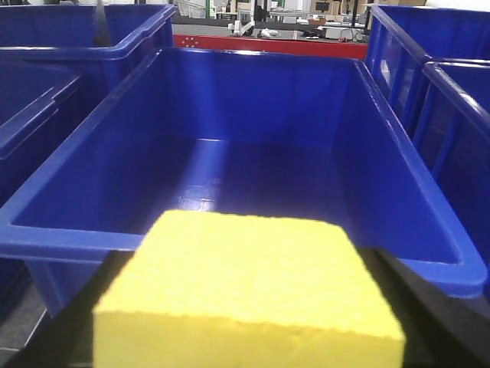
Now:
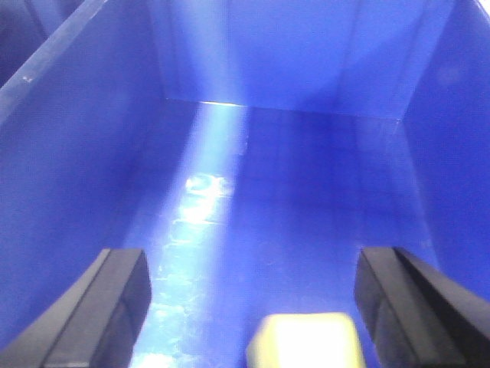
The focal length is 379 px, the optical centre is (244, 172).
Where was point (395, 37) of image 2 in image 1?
[319, 93]
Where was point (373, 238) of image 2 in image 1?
[308, 208]
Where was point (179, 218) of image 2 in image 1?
[185, 198]
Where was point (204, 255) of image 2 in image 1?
hidden
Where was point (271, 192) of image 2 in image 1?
[244, 186]
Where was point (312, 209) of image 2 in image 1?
[271, 194]
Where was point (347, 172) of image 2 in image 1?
[294, 176]
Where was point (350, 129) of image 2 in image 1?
[298, 153]
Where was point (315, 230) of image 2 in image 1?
[272, 204]
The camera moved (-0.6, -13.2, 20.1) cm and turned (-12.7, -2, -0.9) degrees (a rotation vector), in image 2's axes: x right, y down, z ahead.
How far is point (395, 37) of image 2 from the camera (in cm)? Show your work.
In image 1: (319, 93)
Lens distortion: small
Corrected for the turn = (319, 93) rotated by (12.7, 2, 0.9) degrees = (341, 0)
Disparity in x = 341 - 395 = -54 px
Pixels from centre = 341 - 244 = 97 px
Depth = (focal length × move right - pixels from centre × move ahead) / disparity = (379 × (-0.6) - 97 × 20.1) / (-54) = (-227.4 - 1949.7) / (-54) = -2177.1 / (-54) = 40.3 cm
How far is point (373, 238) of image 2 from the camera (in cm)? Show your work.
In image 1: (308, 208)
Lens distortion: small
Corrected for the turn = (308, 208) rotated by (12.7, 2, 0.9) degrees = (322, 125)
Disparity in y = 125 - 238 = -113 px
Pixels from centre = 125 - 172 = -47 px
Depth = (focal length × move down - pixels from centre × move ahead) / disparity = (379 × (-13.2) - (-47) × 20.1) / (-113) = (-5002.8 - (-944.7)) / (-113) = -4058.1 / (-113) = 35.9 cm
